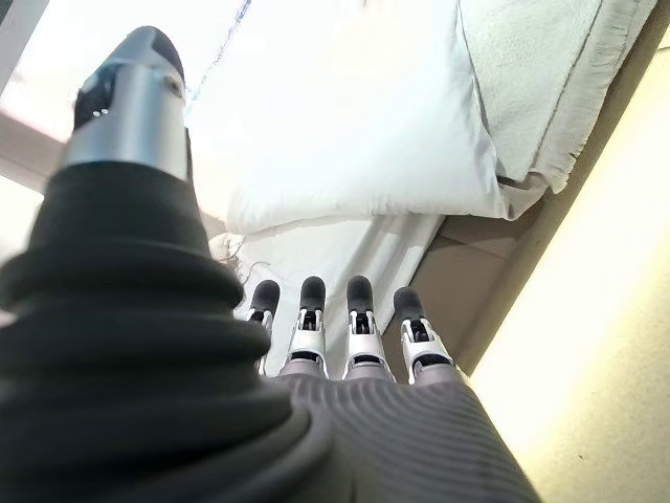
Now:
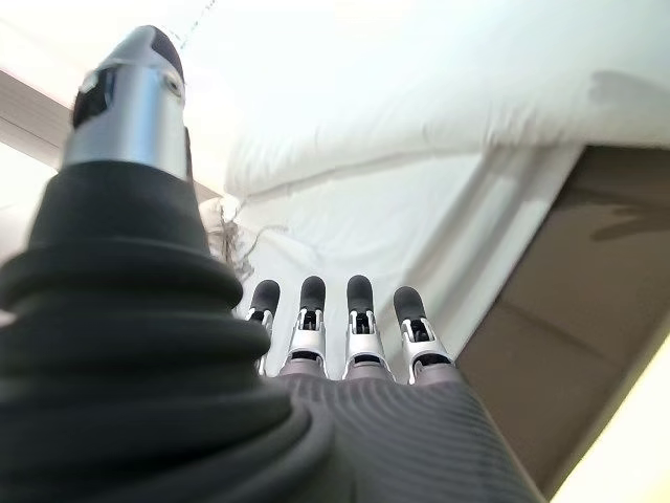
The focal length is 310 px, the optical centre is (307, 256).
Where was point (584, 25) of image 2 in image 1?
[416, 144]
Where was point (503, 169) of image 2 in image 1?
[388, 228]
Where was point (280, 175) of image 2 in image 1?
[263, 222]
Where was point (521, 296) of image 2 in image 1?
hidden
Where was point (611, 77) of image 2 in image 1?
[427, 178]
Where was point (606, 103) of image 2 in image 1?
[425, 194]
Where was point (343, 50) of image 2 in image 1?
[302, 133]
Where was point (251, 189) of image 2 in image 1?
[246, 230]
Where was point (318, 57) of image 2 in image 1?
[288, 133]
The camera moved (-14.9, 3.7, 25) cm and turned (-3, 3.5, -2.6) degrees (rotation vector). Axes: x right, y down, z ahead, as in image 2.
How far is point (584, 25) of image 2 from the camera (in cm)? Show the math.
Same point in image 1: (416, 144)
Lens distortion: too large to triangulate
Depth by eye ≈ 36.3 cm
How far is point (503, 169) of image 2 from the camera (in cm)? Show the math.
Same point in image 1: (388, 228)
Lens distortion: small
With the camera's turn undone = (388, 228) rotated by (3, -3.5, 2.6) degrees = (370, 215)
Disparity in x = 370 - 503 = -133 px
Pixels from centre = 370 - 307 = 63 px
Depth = (focal length · move right - pixels from centre · move ahead) / disparity = (310 · (-14.9) - 63 · 25) / (-133) = (-4619 - 1575) / (-133) = -6194 / (-133) = 46.6 cm
